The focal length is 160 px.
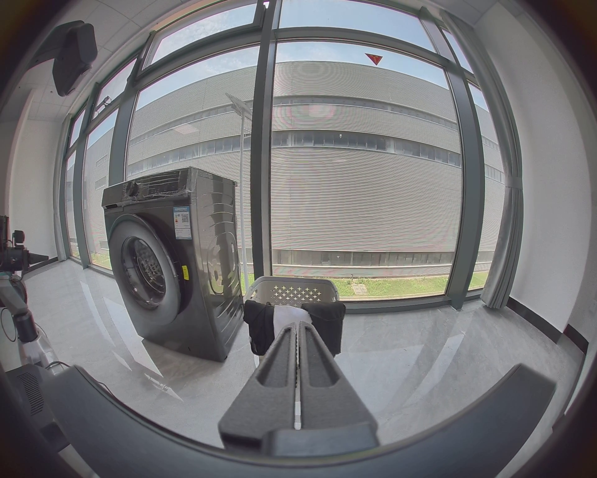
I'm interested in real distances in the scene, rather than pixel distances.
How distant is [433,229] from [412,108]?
0.860m

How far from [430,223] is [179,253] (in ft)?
4.600

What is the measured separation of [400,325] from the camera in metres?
0.840

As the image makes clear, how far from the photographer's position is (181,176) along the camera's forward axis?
42.6 centimetres

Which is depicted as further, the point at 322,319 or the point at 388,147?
the point at 388,147

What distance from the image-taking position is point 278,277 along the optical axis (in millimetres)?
795

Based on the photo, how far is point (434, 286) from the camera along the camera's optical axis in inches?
39.74

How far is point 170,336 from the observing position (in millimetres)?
566

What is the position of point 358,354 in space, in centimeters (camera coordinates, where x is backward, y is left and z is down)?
(-67.1, -29.6, 57.6)

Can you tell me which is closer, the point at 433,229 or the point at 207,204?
the point at 207,204

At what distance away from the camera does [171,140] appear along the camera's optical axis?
93.0cm

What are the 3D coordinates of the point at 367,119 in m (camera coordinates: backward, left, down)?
(-0.809, -0.424, -0.738)

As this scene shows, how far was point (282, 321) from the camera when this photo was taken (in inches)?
20.64

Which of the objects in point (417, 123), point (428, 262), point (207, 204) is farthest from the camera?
point (428, 262)

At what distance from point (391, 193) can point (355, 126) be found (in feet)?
1.536

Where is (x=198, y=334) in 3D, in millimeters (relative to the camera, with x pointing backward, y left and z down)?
(-551, 420, 401)

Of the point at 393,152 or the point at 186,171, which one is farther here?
the point at 393,152

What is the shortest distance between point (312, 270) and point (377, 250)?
44.0 cm

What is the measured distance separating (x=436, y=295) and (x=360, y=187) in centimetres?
107.3

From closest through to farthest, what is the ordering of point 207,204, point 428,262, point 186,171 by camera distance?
1. point 186,171
2. point 207,204
3. point 428,262

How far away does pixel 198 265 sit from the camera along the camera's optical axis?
0.495m

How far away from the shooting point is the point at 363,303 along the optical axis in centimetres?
104.9

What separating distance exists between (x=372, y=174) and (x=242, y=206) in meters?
0.801
